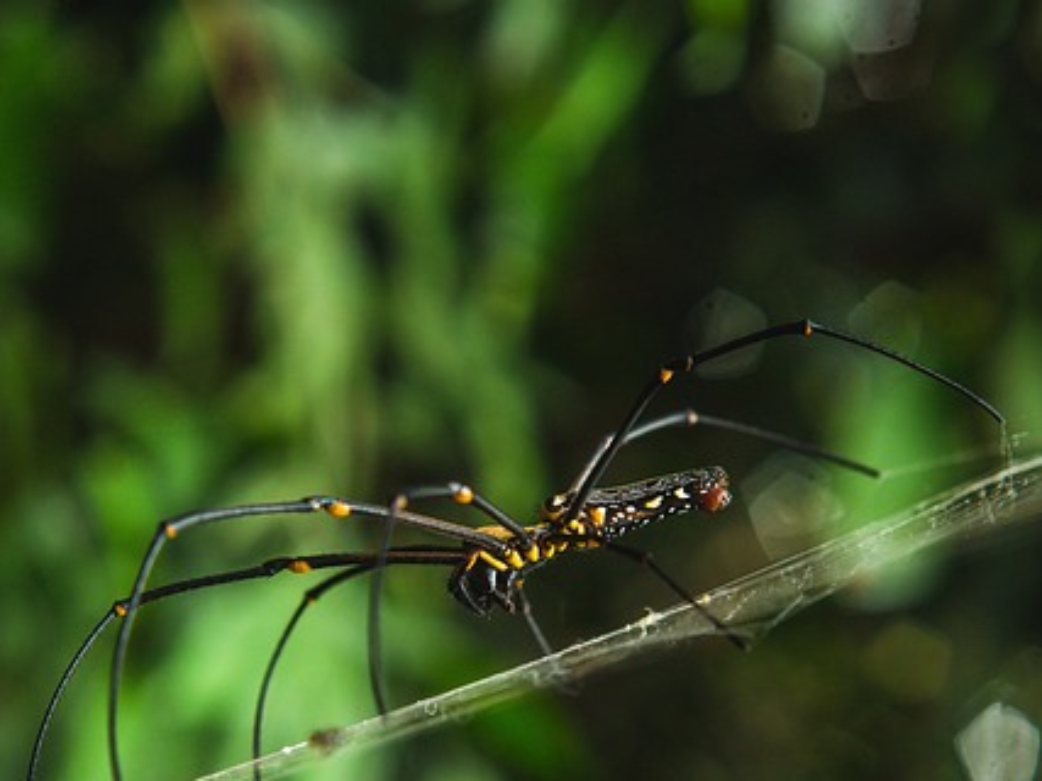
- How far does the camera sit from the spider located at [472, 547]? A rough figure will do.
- 14 in
